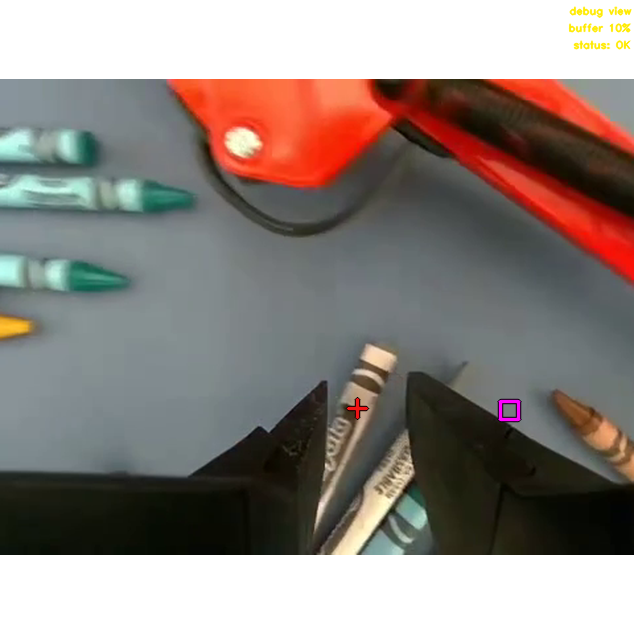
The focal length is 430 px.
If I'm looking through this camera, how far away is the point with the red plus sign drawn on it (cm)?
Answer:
about 11.4 centimeters
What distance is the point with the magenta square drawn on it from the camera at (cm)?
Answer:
about 11.7 centimeters
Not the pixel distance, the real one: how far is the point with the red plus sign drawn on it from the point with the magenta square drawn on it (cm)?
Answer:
about 4.2 centimeters
